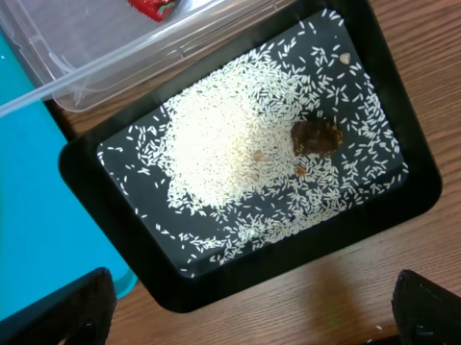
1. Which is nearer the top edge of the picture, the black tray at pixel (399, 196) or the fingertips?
The black tray at pixel (399, 196).
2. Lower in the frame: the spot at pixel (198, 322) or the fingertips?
The spot at pixel (198, 322).
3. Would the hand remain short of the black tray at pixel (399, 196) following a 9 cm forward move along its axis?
Yes.
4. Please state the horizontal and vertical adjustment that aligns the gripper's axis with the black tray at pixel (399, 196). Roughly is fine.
13 cm right, then 7 cm down.
